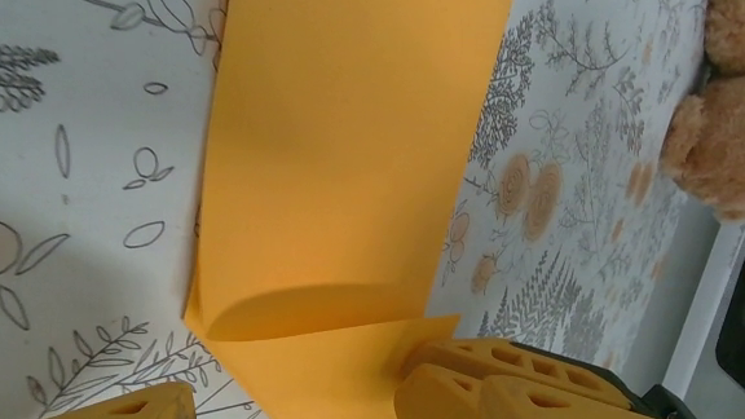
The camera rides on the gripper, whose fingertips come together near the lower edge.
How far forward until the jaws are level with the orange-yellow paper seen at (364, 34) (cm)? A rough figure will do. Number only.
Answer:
6
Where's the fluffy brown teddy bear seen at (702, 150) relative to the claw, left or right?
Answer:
right
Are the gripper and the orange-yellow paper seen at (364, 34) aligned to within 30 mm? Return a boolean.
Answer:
False
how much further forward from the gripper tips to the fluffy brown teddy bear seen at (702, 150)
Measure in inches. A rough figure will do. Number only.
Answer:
13
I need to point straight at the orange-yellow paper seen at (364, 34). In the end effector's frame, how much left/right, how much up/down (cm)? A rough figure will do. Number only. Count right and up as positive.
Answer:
(1, 6)
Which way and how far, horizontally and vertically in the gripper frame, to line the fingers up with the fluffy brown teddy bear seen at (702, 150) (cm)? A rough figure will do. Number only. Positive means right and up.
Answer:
(30, -5)
